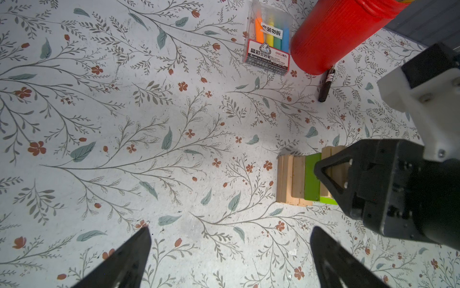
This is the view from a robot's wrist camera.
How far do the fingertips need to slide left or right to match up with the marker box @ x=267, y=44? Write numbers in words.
right by eight centimetres

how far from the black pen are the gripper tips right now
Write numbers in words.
thirty-six centimetres

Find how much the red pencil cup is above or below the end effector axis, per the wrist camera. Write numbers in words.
up by thirteen centimetres

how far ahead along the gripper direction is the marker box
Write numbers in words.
thirty-one centimetres

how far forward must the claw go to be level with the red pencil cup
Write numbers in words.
twenty-five centimetres

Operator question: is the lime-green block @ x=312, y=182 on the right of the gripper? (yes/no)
yes

